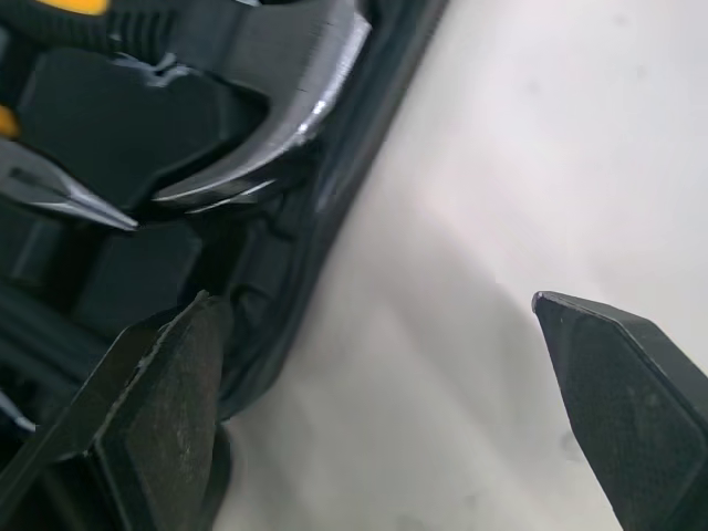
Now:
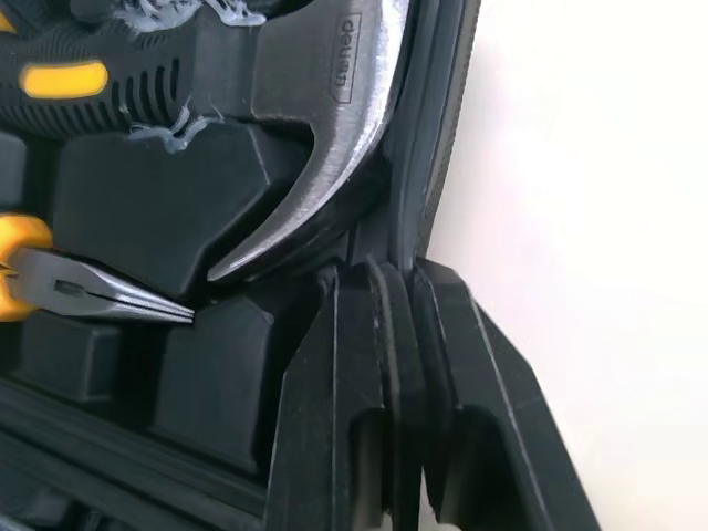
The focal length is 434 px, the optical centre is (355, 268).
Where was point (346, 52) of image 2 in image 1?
moved
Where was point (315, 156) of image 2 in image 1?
moved
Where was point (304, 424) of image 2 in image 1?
on the gripper
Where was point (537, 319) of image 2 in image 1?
[603, 43]
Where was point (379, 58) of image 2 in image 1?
moved
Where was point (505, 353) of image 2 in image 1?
on the gripper
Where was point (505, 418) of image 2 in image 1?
on the gripper
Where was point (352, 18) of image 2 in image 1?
moved
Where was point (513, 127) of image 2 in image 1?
out of view
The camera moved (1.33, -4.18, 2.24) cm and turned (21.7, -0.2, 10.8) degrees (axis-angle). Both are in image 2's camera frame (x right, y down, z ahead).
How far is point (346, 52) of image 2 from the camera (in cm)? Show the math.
Match in image 1: it moved, so can't triangulate
Depth: about 9.0 cm
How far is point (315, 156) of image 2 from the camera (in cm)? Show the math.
Match in image 1: it moved, so can't triangulate
Depth: about 9.4 cm
